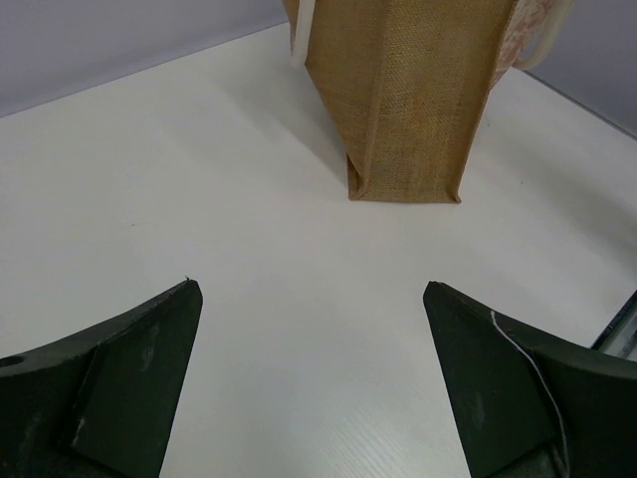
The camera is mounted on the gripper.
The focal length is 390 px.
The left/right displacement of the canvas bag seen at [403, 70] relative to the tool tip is 8.3 cm right.
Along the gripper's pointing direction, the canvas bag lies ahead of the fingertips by 29.7 cm.
